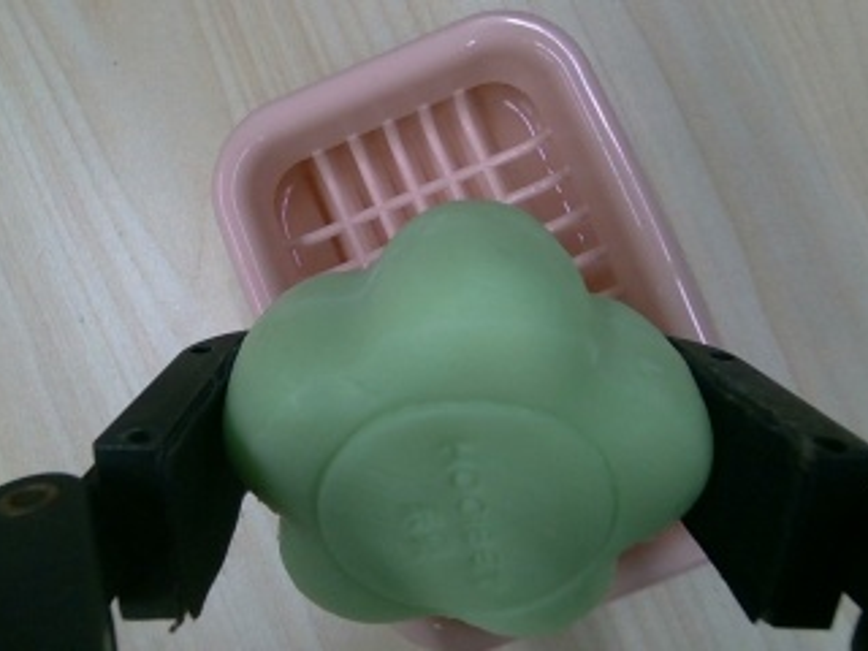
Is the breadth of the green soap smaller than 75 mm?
Yes

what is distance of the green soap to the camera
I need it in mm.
63 mm

